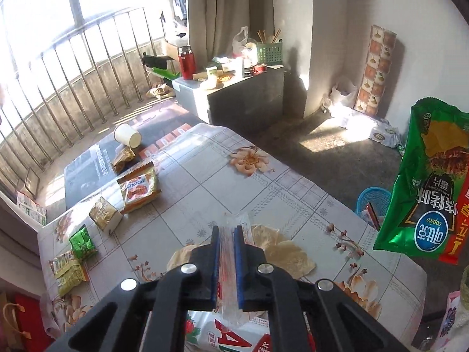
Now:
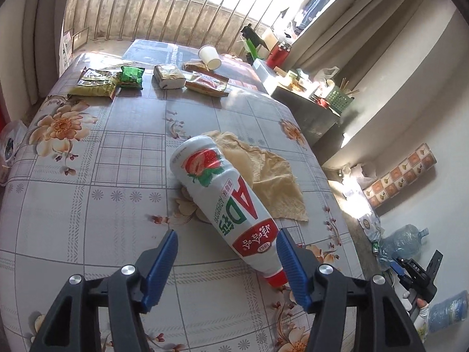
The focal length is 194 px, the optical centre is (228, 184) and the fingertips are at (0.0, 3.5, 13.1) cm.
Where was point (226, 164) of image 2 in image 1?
[198, 319]
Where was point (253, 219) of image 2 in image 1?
[248, 349]
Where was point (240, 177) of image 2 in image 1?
[216, 322]
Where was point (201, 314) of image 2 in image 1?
out of view
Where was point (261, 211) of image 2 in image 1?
[252, 336]
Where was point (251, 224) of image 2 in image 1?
out of view
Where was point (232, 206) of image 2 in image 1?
[225, 350]
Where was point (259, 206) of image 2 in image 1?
[248, 332]
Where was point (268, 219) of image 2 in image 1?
[262, 338]
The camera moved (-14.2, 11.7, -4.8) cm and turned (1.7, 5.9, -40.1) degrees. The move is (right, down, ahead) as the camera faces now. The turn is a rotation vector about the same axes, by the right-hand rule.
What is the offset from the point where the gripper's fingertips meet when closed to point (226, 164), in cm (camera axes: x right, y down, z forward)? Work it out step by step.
In image 1: (198, 319)
Lens distortion: too large to triangulate
Depth ≈ 21.3 cm
Right of the camera = (x - centre x) × depth / focal length = (226 - 228) × 21.3 / 194 = -0.2 cm
Down from the camera = (y - centre y) × depth / focal length = (164 - 184) × 21.3 / 194 = -2.2 cm
Offset = (right, down, depth) - fingertips = (-0.2, -2.2, 21.3) - (0.0, 3.5, 13.1) = (-0.2, -5.7, 8.2) cm
Between the fingers? no
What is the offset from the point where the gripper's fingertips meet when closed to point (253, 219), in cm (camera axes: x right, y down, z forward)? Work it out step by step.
In image 1: (248, 349)
Lens distortion: too large to triangulate
Depth ≈ 19.3 cm
Right of the camera = (x - centre x) × depth / focal length = (253 - 228) × 19.3 / 194 = 2.5 cm
Down from the camera = (y - centre y) × depth / focal length = (219 - 184) × 19.3 / 194 = 3.5 cm
Offset = (right, down, depth) - fingertips = (2.5, 3.5, 19.3) - (0.0, 3.5, 13.1) = (2.5, 0.0, 6.2) cm
Between the fingers? no
